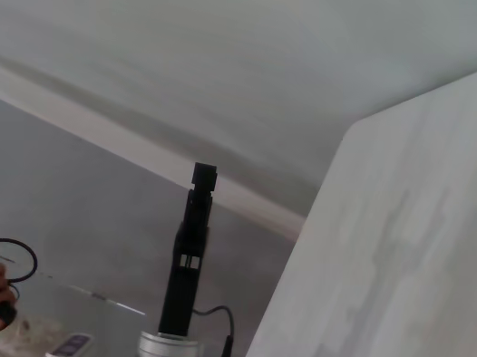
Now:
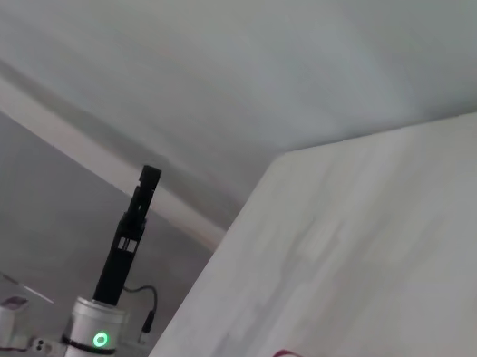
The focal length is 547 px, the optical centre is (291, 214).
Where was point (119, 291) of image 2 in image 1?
[188, 317]
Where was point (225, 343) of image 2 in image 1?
[321, 356]
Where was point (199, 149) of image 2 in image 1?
[260, 134]
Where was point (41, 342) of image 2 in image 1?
out of view
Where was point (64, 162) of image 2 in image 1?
[130, 169]
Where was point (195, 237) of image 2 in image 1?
[272, 227]
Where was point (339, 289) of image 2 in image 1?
[457, 284]
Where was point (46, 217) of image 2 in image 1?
[122, 228]
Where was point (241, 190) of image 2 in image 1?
[313, 171]
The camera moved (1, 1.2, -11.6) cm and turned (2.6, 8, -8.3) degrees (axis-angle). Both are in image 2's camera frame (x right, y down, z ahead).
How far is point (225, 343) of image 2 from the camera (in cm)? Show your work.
Same point in image 1: (321, 356)
Lens distortion: small
Without the rotation = (321, 356) rotated by (-2.6, -8, 8.3) degrees = (222, 381)
Parallax in y = 381 − 343 = 38 px
Pixels from centre = 381 − 214 = 167 px
Depth = (focal length × move down − pixels from centre × move ahead) ÷ parallax = (547 × 1.2 − 167 × (-11.6)) ÷ 38 = (656.4 − (-1937.2)) ÷ 38 = 2593.6 ÷ 38 = 68.3 cm
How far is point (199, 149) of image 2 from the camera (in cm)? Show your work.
Same point in image 1: (260, 134)
Lens distortion: small
Without the rotation = (260, 134) rotated by (-2.6, -8, 8.3) degrees = (193, 149)
Parallax in x = 193 − 199 = -6 px, too small to triangulate
Depth by eye ≈ 118.4 cm
